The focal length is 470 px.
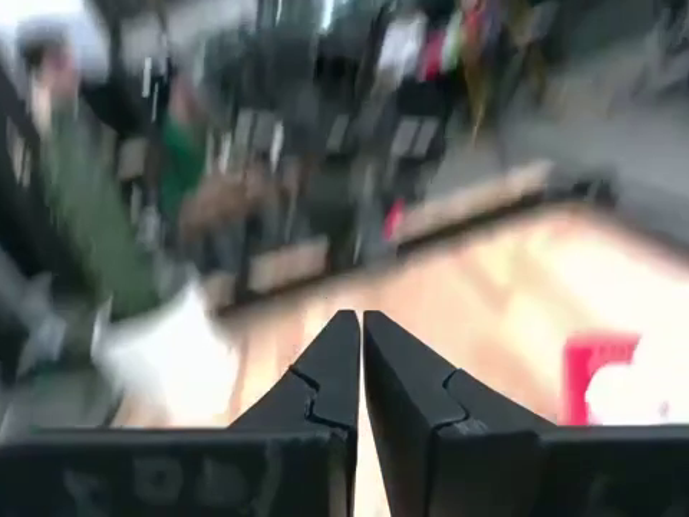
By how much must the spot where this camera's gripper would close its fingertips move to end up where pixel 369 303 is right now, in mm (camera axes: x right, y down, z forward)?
(29, 47, 562)

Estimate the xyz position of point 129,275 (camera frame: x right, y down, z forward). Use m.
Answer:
(-0.240, 0.018, 0.512)

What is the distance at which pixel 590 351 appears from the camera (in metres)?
0.376

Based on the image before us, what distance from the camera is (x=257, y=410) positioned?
63 mm

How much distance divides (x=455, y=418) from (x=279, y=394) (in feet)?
0.081

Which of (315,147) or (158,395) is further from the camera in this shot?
(158,395)

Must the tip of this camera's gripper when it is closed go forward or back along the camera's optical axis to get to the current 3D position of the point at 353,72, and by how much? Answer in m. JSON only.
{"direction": "forward", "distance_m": 0.303}

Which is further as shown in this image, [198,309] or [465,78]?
[465,78]

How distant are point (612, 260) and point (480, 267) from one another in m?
0.160

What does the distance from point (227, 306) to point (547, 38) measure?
4.571m

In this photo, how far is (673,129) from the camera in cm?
307.8

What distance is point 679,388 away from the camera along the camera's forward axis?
1.007 feet

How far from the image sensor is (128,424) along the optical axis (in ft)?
1.926

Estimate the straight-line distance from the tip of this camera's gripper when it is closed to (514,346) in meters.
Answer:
0.430

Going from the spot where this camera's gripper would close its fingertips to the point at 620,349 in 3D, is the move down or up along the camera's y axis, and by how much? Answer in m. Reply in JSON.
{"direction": "down", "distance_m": 0.052}

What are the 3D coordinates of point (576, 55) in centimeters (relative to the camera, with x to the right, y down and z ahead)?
(217.9, -191.4, 444.6)

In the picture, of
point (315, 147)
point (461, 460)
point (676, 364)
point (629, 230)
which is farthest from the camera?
point (629, 230)

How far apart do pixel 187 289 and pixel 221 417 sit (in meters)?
0.156

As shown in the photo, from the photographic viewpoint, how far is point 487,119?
422.1cm

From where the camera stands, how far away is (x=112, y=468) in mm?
34

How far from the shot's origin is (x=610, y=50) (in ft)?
14.650

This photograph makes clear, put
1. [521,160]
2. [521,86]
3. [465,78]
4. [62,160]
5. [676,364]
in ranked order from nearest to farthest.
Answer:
[676,364] < [62,160] < [521,160] < [465,78] < [521,86]

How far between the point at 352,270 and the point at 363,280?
36mm

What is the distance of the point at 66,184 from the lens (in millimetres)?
458

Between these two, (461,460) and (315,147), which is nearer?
(461,460)

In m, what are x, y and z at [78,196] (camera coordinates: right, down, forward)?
(-0.273, -0.064, 0.464)

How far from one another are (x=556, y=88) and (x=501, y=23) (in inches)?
35.99
